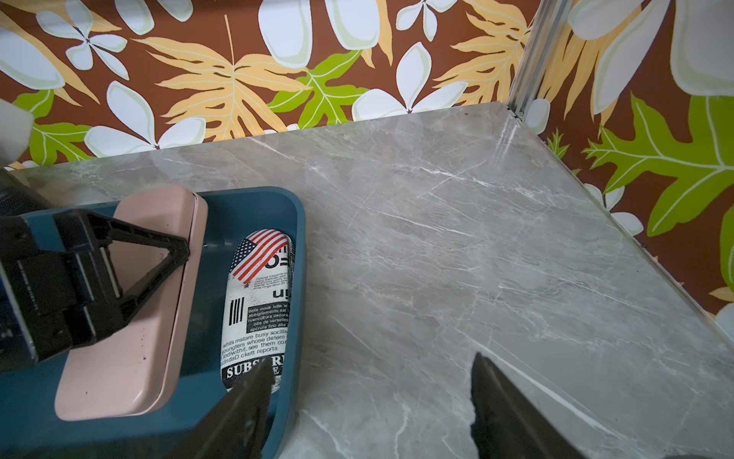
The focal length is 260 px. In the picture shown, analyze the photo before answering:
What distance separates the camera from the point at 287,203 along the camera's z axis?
0.282m

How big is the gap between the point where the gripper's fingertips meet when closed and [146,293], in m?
0.156

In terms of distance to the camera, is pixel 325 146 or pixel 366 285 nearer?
pixel 366 285

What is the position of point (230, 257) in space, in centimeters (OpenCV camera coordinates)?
(-16.4, 3.2, 31.3)

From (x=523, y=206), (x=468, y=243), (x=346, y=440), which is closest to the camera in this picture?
(x=346, y=440)

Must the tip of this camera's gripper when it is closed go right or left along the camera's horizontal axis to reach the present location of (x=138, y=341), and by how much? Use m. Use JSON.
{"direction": "left", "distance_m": 0.155}

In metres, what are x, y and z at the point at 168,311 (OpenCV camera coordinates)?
(-0.144, 0.056, 0.188)

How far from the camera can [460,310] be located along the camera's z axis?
10.51 inches

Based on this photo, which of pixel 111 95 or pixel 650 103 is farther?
pixel 111 95

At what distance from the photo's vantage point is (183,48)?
0.400 metres

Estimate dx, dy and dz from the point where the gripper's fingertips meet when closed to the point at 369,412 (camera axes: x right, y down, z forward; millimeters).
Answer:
(3, 95, 124)

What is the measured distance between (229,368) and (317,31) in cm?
44.8

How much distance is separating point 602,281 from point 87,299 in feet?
1.396

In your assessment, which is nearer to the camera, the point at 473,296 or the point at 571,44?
the point at 473,296

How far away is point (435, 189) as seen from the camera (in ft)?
1.226

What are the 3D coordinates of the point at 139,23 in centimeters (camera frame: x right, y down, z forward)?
(-32.8, -27.8, 37.2)

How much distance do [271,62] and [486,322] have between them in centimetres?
47.8

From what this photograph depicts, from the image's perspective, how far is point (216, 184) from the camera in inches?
16.05

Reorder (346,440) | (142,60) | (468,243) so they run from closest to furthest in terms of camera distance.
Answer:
1. (346,440)
2. (468,243)
3. (142,60)

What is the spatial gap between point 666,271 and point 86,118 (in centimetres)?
91.4

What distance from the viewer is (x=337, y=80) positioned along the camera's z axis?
46.6 cm

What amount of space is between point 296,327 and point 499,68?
558mm

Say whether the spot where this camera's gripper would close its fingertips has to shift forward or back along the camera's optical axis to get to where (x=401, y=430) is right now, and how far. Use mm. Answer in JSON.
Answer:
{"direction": "forward", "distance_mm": 116}

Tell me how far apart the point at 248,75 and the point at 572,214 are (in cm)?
53.2

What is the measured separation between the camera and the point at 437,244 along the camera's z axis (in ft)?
1.039

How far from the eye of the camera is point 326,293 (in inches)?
11.30

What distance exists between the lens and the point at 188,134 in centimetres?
49.7
